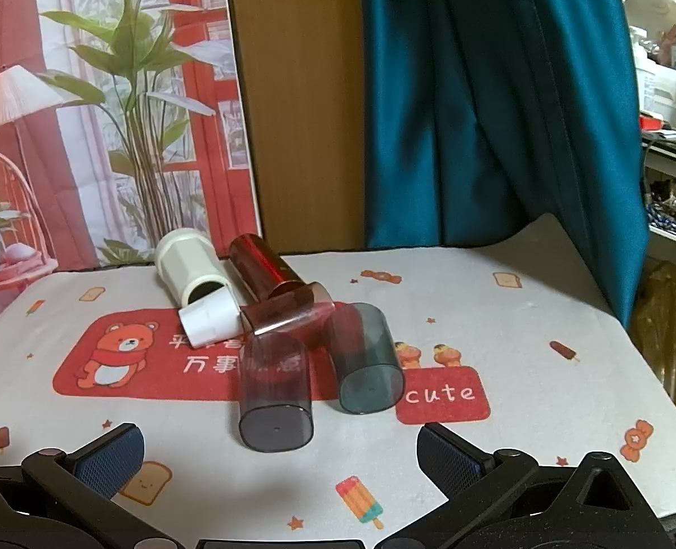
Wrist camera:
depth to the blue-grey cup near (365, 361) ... 35.5 centimeters
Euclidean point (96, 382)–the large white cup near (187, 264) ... 18.7 centimeters
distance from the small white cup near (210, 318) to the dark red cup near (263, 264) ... 11.6 centimeters
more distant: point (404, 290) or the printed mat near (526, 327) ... point (404, 290)
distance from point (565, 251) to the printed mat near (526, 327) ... 18.3 centimeters
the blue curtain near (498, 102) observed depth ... 48.7 centimeters
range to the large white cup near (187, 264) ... 51.1 centimeters
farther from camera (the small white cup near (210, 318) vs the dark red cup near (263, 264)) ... the dark red cup
